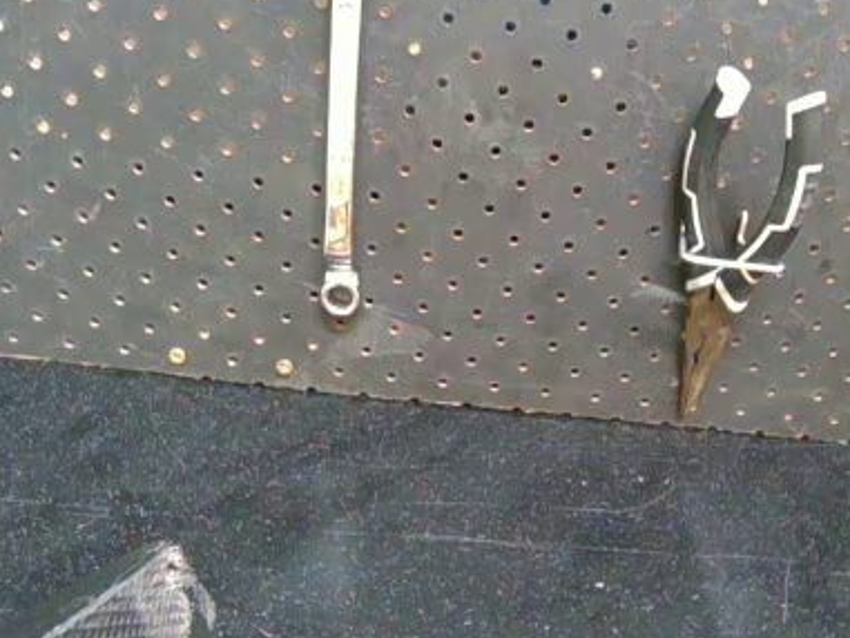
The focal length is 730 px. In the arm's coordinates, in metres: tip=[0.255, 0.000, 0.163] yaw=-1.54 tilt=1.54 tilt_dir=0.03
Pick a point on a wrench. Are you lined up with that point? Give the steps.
Wrench: at (342, 114)
Where the gripper would land if it went straight down: below the picture
Offset right in the picture ≈ -0.093 m
Offset up in the picture ≈ 0.245 m
Picture right, in the arm's axes = (cos(yaw), sin(yaw)) = (cos(-1.54), sin(-1.54)) = (0.031, -1.000)
Picture up, in the arm's axes = (-sin(yaw), cos(yaw)) = (1.000, 0.031)
Move = offset right * picture right + offset up * picture up = -0.093 * (0.031, -1.000) + 0.245 * (1.000, 0.031) = (0.242, 0.101) m
Goal = tip + move = (0.255, 0.000) + (0.242, 0.101) = (0.497, 0.101) m
Length of the move = sqrt(0.242^2 + 0.101^2) = 0.262 m
Lined up (within 0.02 m)? 0.262 >= 0.02, so no
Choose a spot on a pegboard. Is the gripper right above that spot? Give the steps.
Pegboard: at (88, 179)
Where the gripper would land if it went straight down: below the picture
Offset right in the picture ≈ -0.204 m
Offset up in the picture ≈ 0.233 m
Picture right, in the arm's axes = (cos(yaw), sin(yaw)) = (cos(-1.54), sin(-1.54)) = (0.031, -1.000)
Picture up, in the arm's axes = (-sin(yaw), cos(yaw)) = (1.000, 0.031)
Move = offset right * picture right + offset up * picture up = -0.204 * (0.031, -1.000) + 0.233 * (1.000, 0.031) = (0.227, 0.211) m
Goal = tip + move = (0.255, 0.000) + (0.227, 0.211) = (0.482, 0.211) m
Length of the move = sqrt(0.227^2 + 0.211^2) = 0.310 m
Lined up (within 0.02 m)? 0.310 >= 0.02, so no
